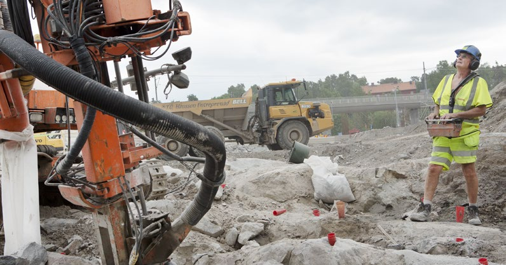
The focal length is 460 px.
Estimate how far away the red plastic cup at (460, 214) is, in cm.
478.9
